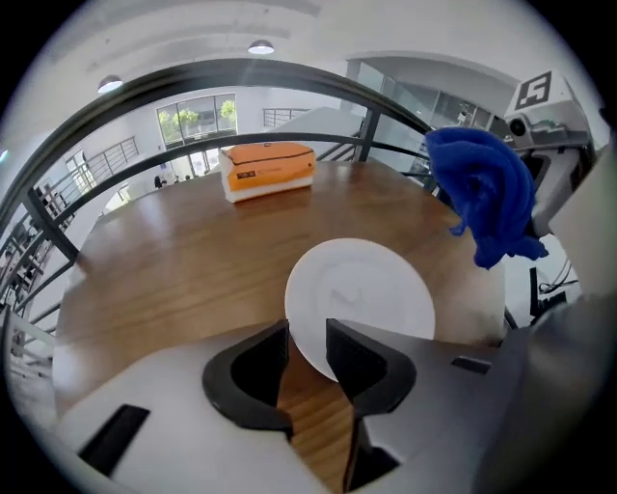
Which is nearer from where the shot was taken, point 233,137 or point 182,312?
point 182,312

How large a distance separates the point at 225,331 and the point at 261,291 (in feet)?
0.159

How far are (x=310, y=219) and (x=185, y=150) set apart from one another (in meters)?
0.440

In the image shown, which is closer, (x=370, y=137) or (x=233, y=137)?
(x=233, y=137)

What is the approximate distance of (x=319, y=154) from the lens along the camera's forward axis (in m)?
2.077

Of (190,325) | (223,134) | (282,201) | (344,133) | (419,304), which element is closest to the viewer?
(190,325)

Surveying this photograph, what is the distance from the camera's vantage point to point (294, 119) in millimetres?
1506

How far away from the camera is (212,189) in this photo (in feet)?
0.805

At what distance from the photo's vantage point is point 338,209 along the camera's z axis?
0.792ft

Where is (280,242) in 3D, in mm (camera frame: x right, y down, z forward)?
(-35, -9, 177)

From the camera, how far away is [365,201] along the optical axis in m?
0.279

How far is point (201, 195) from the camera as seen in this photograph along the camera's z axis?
23.0 cm

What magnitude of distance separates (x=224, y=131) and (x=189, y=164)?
7.275ft

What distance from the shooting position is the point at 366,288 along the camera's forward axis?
14.2cm

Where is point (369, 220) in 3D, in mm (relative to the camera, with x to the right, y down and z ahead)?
(104, -50, 235)

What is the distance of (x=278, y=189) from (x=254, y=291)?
184 millimetres

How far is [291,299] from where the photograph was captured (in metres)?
0.124

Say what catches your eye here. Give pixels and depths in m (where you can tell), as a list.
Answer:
- wooden worktop (164,260)
- white plate (371,288): 0.138 m
